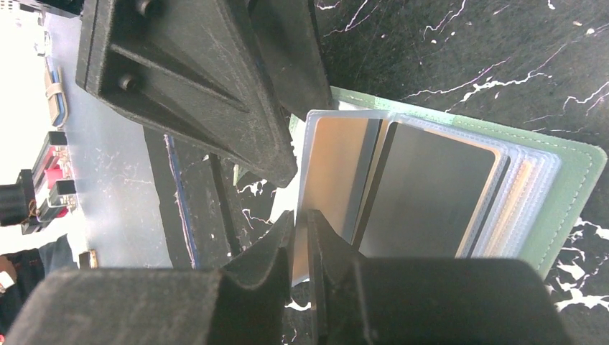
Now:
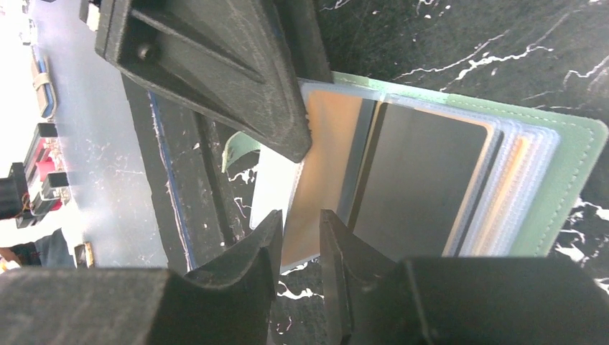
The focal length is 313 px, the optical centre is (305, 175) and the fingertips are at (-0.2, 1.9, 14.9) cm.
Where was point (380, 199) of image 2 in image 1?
[388, 214]
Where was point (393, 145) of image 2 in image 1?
[401, 162]
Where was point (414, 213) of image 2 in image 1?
[423, 229]
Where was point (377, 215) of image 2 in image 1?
[386, 229]
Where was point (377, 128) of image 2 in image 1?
[386, 145]
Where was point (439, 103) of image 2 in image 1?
[445, 124]
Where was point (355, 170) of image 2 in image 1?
[360, 187]
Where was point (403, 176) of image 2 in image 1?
[411, 193]
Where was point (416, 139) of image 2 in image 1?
[423, 157]
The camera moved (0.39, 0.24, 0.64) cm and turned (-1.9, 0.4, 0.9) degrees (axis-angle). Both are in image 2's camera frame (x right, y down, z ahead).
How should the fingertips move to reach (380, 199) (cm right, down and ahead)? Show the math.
Same point in image 1: (388, 214)
Lens distortion: small
Corrected for the turn = (388, 214) rotated by (1.9, -0.4, -0.9) degrees = (386, 202)
Disparity in x = 386 − 380 = 6 px, too small to triangulate
Depth by eye ≈ 15.3 cm
Right of the camera = (x − centre x) × depth / focal length = (380 − 305) × 15.3 / 313 = 3.7 cm
Down from the camera = (y − centre y) × depth / focal length = (199 − 175) × 15.3 / 313 = 1.2 cm
Offset = (right, down, depth) − fingertips = (3.7, 1.2, 15.3) − (-0.2, 1.9, 14.9) = (3.9, -0.7, 0.4) cm
Between the fingers? maybe
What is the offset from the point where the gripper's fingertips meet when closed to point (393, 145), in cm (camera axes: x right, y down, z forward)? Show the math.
Same point in image 1: (401, 162)
Lens distortion: small
Corrected for the turn = (401, 162) rotated by (1.9, -0.4, -0.9) degrees = (399, 150)
Disparity in x = 399 − 393 = 6 px, too small to triangulate
Depth by eye ≈ 14.4 cm
Right of the camera = (x − centre x) × depth / focal length = (393 − 305) × 14.4 / 313 = 4.0 cm
Down from the camera = (y − centre y) × depth / focal length = (145 − 175) × 14.4 / 313 = -1.4 cm
Offset = (right, down, depth) − fingertips = (4.0, -1.4, 14.4) − (-0.2, 1.9, 14.9) = (4.2, -3.3, -0.5) cm
Between the fingers? no
